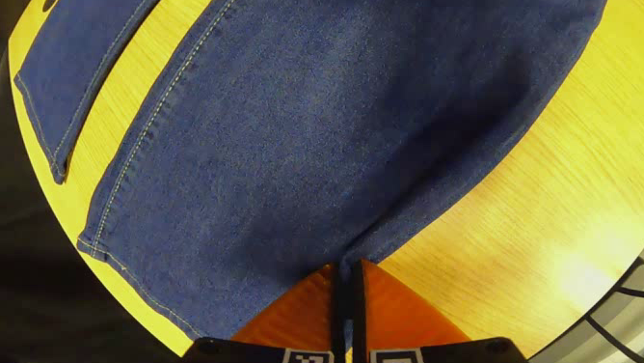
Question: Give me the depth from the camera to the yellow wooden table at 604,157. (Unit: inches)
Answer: 4.2 inches

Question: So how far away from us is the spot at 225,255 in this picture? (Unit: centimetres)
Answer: 15.4 centimetres

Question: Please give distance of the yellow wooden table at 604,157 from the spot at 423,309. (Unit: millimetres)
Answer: 125 millimetres

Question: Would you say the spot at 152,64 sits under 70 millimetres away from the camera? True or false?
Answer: False

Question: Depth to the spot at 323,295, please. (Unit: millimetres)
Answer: 111 millimetres

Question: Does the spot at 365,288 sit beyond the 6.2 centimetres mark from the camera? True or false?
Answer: True

